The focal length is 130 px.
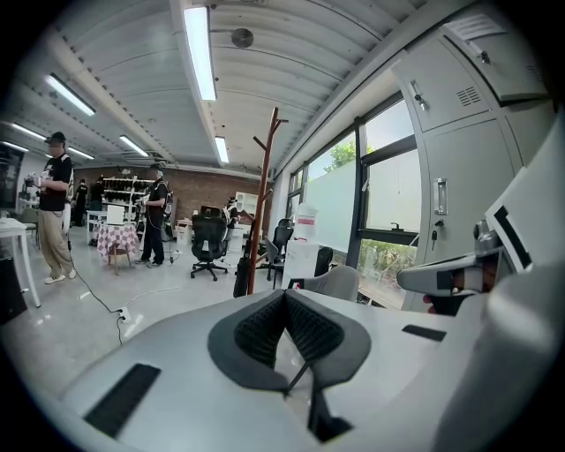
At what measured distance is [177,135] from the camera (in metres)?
2.327

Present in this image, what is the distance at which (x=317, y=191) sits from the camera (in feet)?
8.050

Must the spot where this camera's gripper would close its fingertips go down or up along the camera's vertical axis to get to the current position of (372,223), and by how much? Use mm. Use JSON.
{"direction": "up", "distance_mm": 83}

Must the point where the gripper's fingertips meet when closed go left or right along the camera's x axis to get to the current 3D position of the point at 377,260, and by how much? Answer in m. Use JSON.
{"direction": "right", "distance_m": 0.940}

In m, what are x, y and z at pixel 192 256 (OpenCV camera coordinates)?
(-2.058, 0.680, 2.679)

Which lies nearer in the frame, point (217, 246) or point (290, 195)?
point (217, 246)

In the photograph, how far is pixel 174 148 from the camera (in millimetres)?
2916

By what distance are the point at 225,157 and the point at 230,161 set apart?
1074 millimetres

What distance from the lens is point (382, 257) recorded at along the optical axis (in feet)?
3.630

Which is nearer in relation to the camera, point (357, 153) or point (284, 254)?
point (357, 153)

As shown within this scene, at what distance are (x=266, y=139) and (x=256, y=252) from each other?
113.29 inches

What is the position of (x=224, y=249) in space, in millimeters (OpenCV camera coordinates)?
(-969, 377, 2096)

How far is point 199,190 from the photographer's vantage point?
3.997m

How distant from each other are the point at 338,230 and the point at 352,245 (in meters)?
0.467

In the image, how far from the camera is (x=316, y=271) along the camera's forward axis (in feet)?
5.492

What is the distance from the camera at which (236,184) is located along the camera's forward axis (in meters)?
4.338

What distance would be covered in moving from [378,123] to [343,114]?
0.465 m

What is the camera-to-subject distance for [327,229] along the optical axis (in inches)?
80.33

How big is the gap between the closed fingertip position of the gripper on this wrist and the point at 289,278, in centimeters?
155.3

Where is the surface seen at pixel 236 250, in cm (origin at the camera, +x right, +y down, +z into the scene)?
(-141.5, 71.2, 386.8)

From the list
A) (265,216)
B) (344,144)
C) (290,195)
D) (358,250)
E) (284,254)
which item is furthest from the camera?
(265,216)

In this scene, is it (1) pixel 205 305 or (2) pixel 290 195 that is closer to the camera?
(1) pixel 205 305

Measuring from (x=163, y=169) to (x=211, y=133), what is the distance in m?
3.034

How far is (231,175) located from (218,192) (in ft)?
2.481

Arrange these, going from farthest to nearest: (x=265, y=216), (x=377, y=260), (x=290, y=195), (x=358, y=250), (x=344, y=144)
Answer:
(x=265, y=216), (x=290, y=195), (x=344, y=144), (x=358, y=250), (x=377, y=260)

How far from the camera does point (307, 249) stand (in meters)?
1.473

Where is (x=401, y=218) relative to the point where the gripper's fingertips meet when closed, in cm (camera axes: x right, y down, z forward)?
(99.4, -12.3, 80.8)
